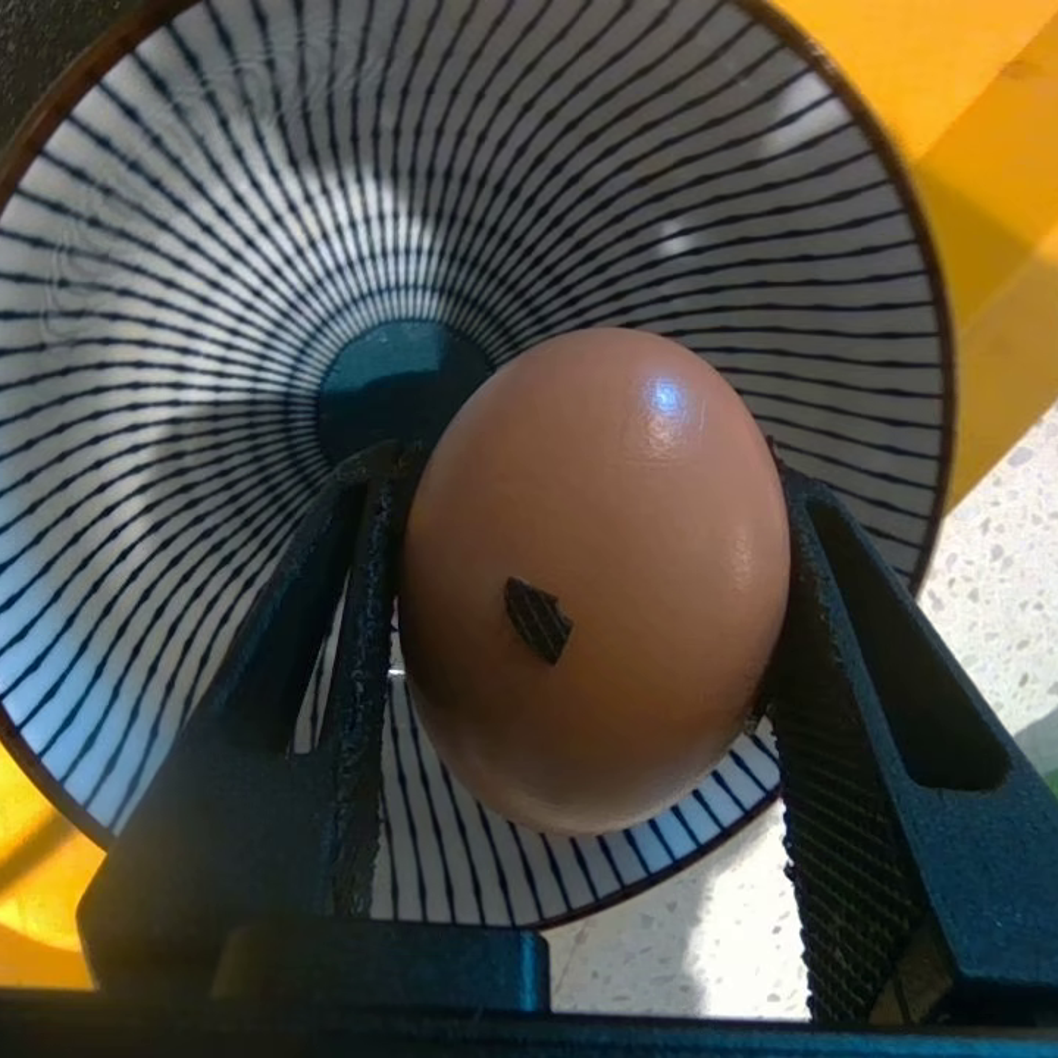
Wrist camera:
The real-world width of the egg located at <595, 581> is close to four centimetres.
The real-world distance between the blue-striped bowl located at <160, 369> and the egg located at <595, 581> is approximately six centimetres.
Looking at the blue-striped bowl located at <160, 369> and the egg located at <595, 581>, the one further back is the blue-striped bowl.
